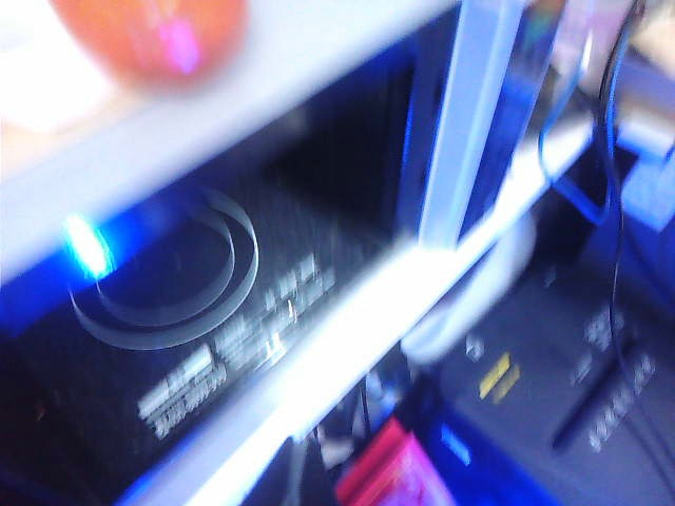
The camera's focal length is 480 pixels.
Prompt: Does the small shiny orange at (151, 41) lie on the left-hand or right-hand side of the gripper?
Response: I'd say left.

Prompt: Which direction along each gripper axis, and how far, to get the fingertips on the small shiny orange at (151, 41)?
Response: Go 6.3 cm to the left, 6.2 cm up and 12.5 cm forward.

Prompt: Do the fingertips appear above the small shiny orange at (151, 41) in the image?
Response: No.

